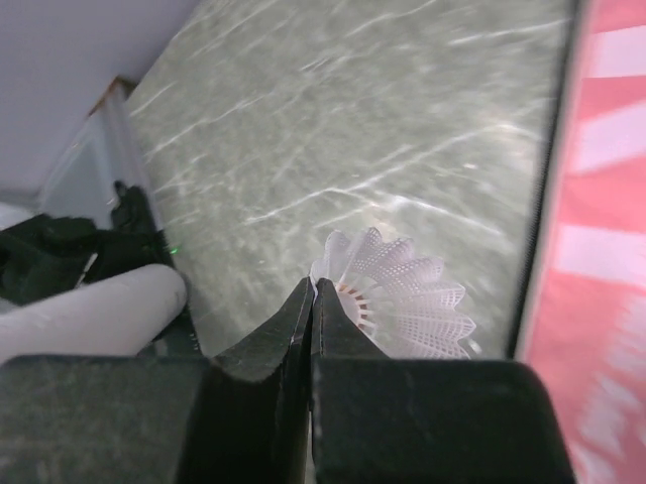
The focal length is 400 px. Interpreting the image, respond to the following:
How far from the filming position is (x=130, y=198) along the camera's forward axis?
1.668 ft

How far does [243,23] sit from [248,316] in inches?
12.93

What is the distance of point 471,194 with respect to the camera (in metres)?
0.28

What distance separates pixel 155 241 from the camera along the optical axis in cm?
47.9

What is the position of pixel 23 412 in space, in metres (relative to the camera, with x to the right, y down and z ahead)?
(-0.024, 0.014, 0.031)

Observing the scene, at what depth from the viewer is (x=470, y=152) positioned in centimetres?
28.9

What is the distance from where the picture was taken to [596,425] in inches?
7.89

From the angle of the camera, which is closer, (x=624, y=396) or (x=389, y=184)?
(x=624, y=396)

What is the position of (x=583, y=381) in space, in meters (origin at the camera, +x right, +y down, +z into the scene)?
(0.135, 0.075, 0.208)

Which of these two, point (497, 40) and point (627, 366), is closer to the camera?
point (627, 366)

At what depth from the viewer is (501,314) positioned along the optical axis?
10.39 inches

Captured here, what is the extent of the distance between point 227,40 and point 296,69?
0.413 feet

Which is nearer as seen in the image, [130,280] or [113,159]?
[130,280]

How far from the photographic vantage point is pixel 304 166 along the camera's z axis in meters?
0.37

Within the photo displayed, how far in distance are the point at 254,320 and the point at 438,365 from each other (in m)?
0.36

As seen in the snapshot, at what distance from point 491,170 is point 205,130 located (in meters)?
0.33

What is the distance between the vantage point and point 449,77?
1.001ft
